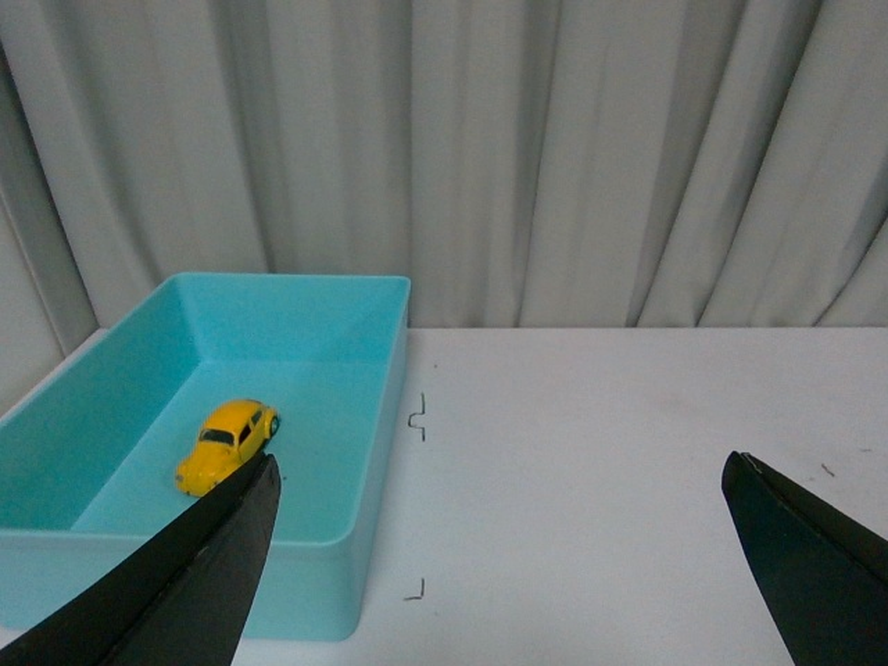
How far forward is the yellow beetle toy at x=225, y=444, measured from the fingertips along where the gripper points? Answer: About 24.2 cm
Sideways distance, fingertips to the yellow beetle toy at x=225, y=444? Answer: 17.2 cm left
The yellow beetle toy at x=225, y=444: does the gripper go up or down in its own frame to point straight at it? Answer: Down
